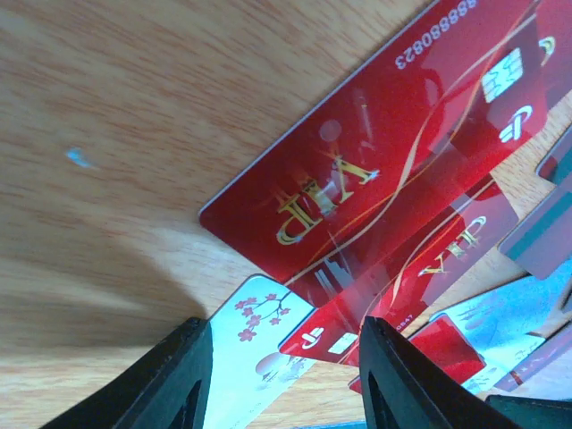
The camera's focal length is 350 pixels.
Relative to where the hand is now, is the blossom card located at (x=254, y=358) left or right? Left.
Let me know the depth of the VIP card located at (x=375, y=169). 8.5 cm.
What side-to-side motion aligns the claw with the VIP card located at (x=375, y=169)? 2.2 cm right.
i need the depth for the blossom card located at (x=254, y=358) 11.3 cm.
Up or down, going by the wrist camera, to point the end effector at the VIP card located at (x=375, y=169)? Up.
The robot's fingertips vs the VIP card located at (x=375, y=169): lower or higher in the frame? Lower.
